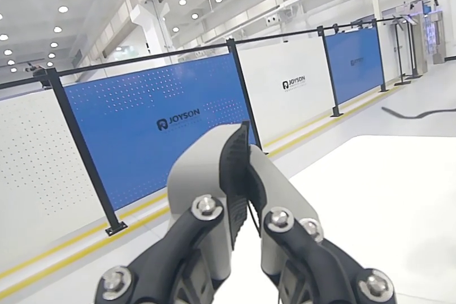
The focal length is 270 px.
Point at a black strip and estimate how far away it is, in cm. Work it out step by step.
Location: (115, 226)
Opposite edges: (46, 73), (118, 231)
Size in the image = sqrt((118 - 46)^2 + (231 - 73)^2) = 174 px
Real size: about 113.5 cm
Depth = focal length * real size / size in the image = 270 * 113.5 / 174 = 176.1 cm
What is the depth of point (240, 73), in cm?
253.5
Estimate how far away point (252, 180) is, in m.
0.11
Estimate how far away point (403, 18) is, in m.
3.89
